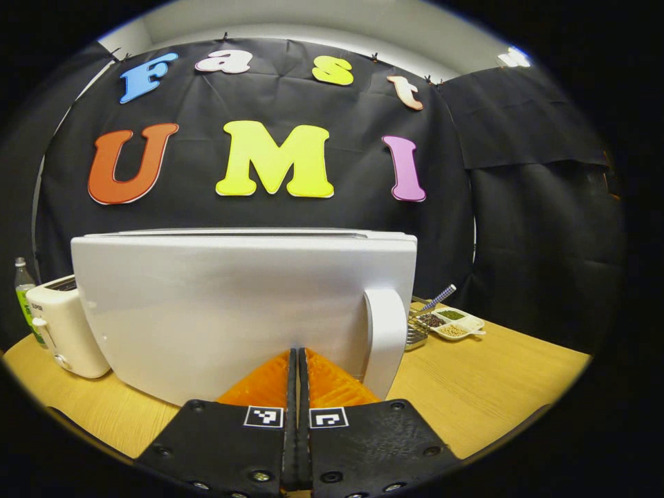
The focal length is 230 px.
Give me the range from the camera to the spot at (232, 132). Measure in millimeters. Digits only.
526
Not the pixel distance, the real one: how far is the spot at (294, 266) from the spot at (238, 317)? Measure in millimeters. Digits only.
53
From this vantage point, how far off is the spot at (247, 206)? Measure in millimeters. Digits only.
555
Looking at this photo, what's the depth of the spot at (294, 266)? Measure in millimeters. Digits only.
134
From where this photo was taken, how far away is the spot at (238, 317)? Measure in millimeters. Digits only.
127
